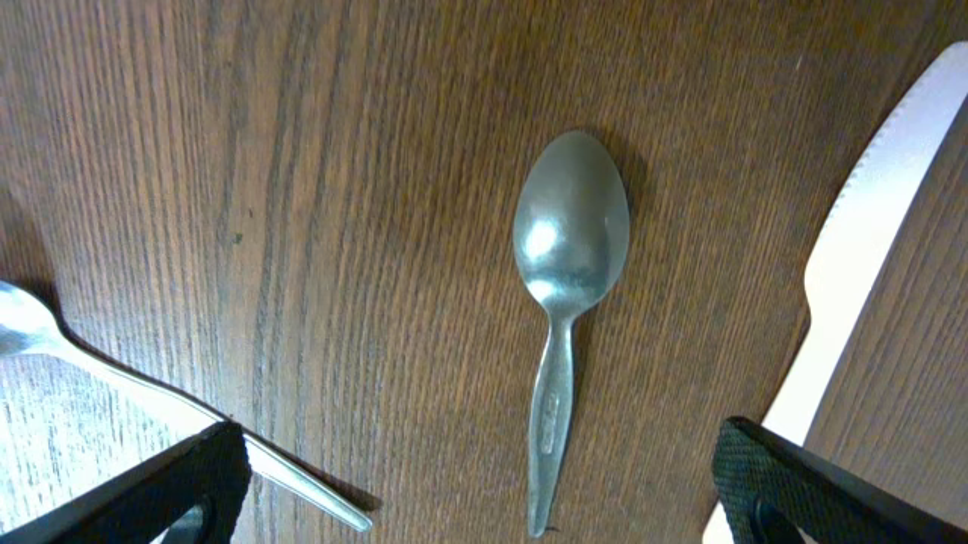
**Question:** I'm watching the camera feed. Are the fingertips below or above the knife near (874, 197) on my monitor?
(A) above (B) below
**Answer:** B

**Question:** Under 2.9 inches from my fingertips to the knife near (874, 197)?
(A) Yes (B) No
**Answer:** B

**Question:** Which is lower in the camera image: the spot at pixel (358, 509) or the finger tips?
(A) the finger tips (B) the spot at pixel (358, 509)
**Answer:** B

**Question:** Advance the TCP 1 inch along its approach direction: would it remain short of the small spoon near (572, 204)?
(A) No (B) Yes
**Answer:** B

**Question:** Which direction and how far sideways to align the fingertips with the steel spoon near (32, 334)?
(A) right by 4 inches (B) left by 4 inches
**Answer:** B

